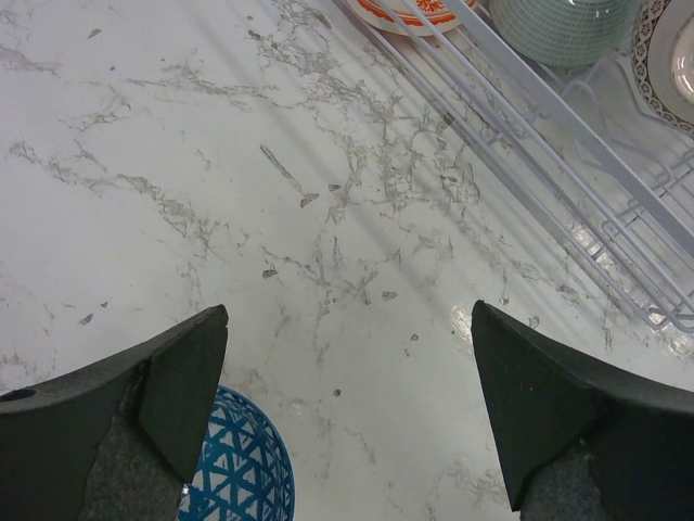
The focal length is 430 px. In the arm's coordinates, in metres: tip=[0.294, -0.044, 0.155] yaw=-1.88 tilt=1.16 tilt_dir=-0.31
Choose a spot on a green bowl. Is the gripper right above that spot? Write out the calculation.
Green bowl: pixel (564, 22)
Where the gripper would land: (350, 349)
Gap right in the image ~ 0.152 m
Gap up in the image ~ 0.222 m
Image right, in the arm's axes = (cos(yaw), sin(yaw)) = (cos(-1.88), sin(-1.88)) = (-0.304, -0.953)
Image up, in the arm's axes = (-sin(yaw), cos(yaw)) = (0.953, -0.304)
Move = gap right * image right + gap up * image up = 0.152 * (-0.304, -0.953) + 0.222 * (0.953, -0.304) = (0.165, -0.212) m
Goal = tip + move = (0.294, -0.044) + (0.165, -0.212) = (0.459, -0.256) m
Length of the move = sqrt(0.165**2 + (-0.212)**2) = 0.269 m
Lined up (within 0.02 m)? 0.269 >= 0.02, so no
